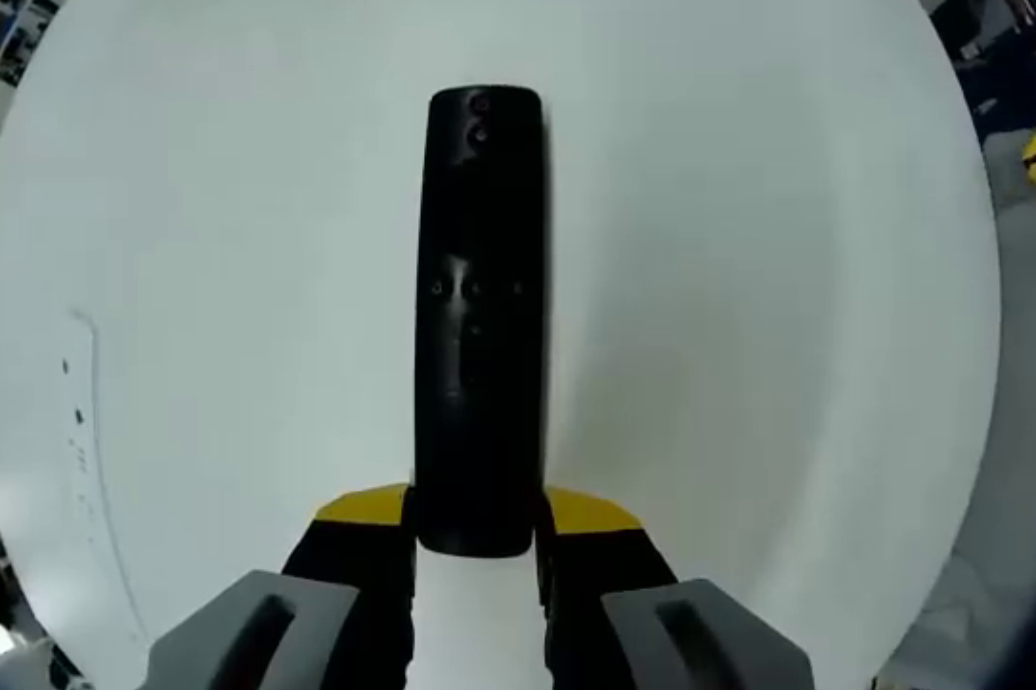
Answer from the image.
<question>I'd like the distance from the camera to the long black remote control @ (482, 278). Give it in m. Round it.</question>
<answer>0.11 m</answer>
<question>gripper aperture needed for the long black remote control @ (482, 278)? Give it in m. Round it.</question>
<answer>0.04 m</answer>
